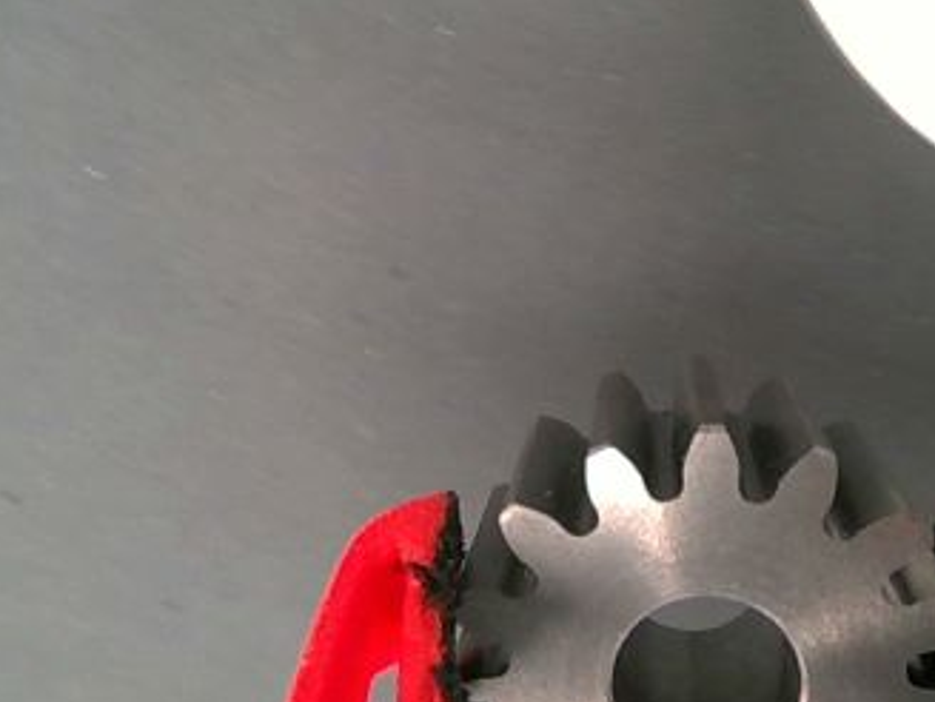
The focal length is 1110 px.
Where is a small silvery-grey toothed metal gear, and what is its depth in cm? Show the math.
Position in the image: (705, 597)
Endpoints: (462, 609), (931, 652)
Span in pixels = sqrt((931 - 462)^2 + (652 - 609)^2) = 471 px
True span: about 3.6 cm
Distance from the camera = focal length * true span / span in pixels = 1110 * 3.6 / 471 = 8.5 cm
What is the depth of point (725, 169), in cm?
17.1
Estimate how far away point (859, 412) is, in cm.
17.7
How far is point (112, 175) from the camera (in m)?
0.176
